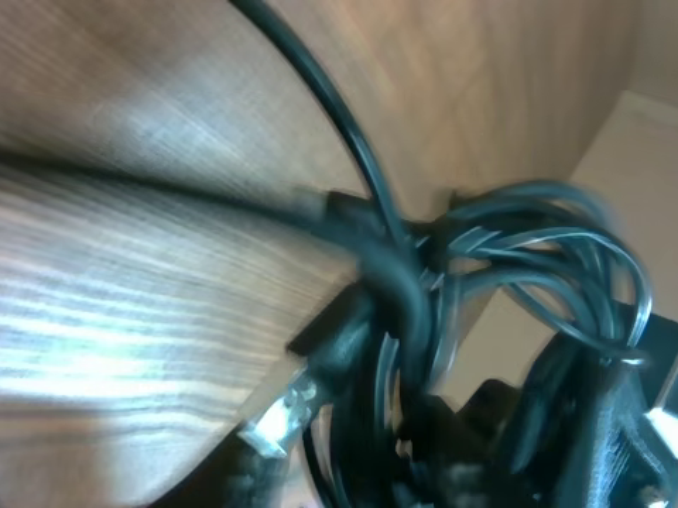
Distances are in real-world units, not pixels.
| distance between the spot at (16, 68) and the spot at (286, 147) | 129 mm. |
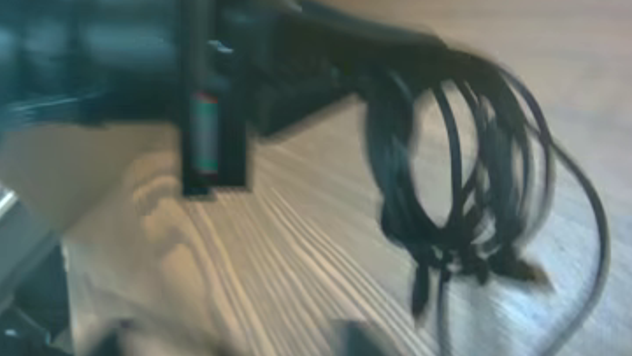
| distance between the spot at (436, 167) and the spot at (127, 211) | 501 mm. |
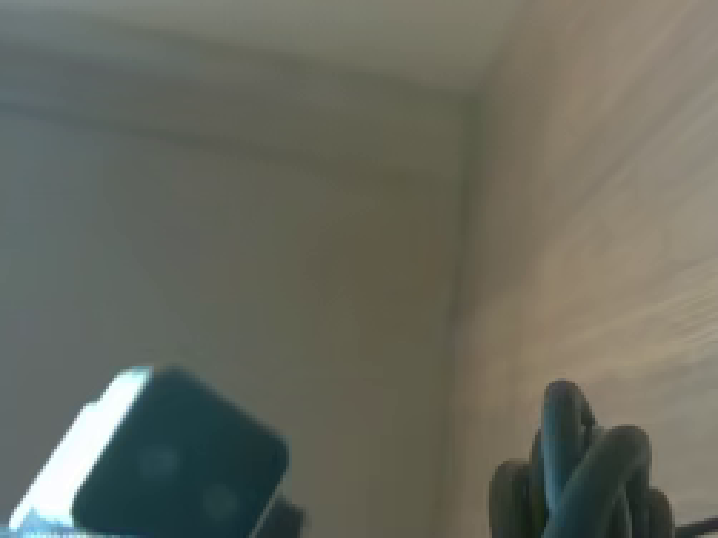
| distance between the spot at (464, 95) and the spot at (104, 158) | 384 mm. |
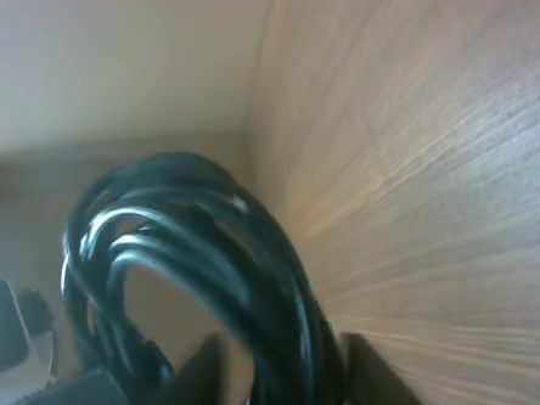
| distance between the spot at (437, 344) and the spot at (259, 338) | 284 mm. |
